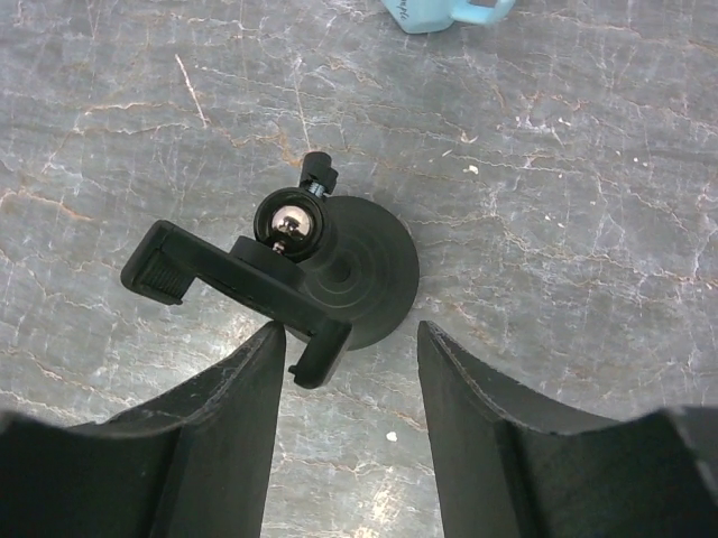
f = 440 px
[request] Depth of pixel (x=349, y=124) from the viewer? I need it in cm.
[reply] approximately 33.6cm
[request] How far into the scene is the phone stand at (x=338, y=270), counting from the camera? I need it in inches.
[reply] approximately 11.8in
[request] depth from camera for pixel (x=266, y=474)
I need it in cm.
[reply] approximately 11.5cm
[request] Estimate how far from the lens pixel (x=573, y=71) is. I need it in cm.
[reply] approximately 32.7cm
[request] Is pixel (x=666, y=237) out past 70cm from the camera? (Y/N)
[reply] N
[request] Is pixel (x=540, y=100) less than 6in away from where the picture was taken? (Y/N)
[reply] N
